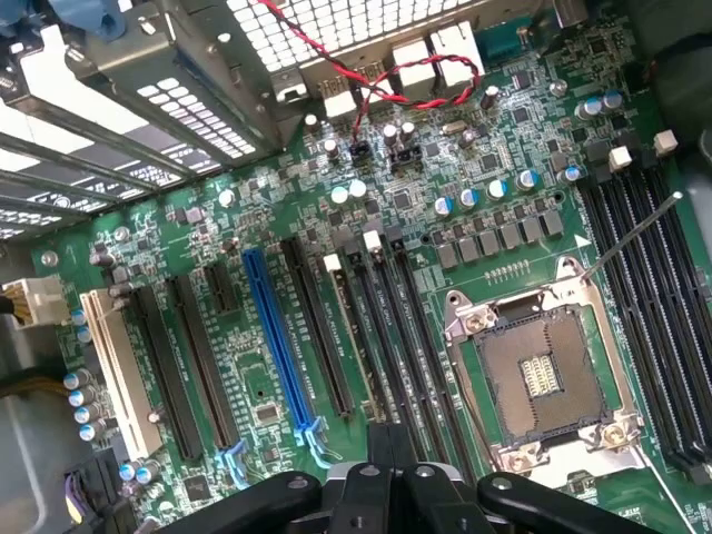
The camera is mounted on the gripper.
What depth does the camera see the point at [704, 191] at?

Its depth is about 20.1 cm.

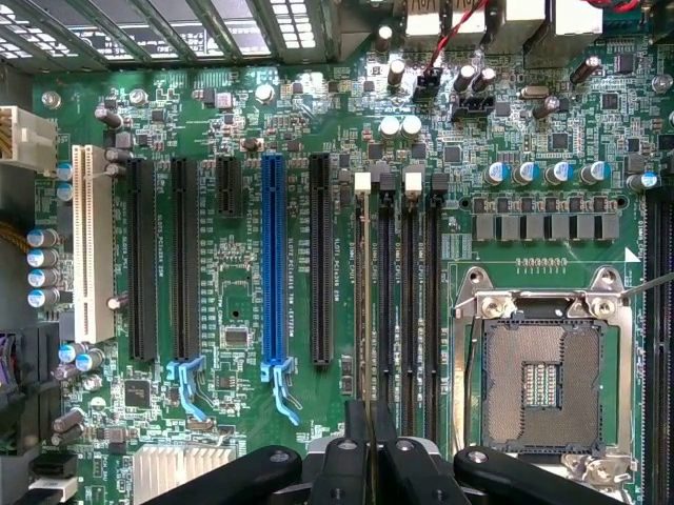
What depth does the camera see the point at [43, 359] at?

Its depth is about 18.3 cm.

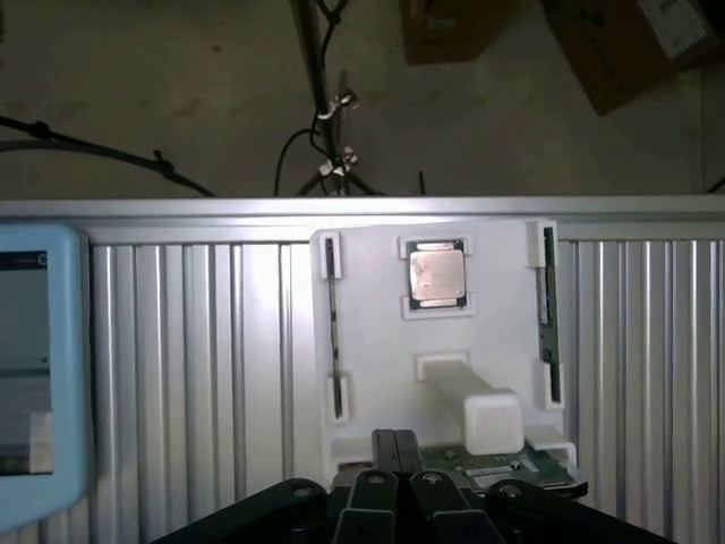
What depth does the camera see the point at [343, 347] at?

Its depth is about 35.7 cm.

